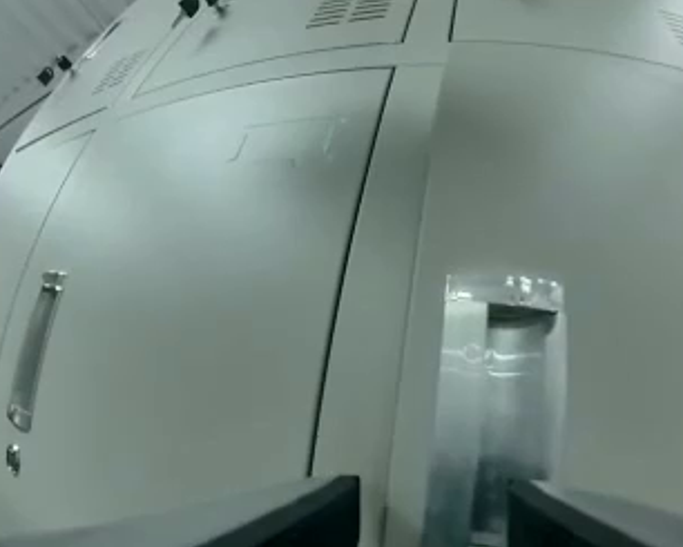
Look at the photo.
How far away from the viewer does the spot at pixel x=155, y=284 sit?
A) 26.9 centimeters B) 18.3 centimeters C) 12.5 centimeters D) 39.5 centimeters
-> B
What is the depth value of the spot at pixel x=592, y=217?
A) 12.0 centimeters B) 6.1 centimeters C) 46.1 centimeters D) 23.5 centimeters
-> A
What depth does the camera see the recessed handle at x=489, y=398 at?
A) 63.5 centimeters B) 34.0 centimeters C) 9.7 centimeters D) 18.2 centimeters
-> C
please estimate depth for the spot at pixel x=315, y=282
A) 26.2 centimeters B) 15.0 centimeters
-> B
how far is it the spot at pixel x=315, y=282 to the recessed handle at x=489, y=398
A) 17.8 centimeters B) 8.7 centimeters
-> B
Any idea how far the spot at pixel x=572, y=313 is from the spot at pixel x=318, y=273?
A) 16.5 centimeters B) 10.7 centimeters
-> B
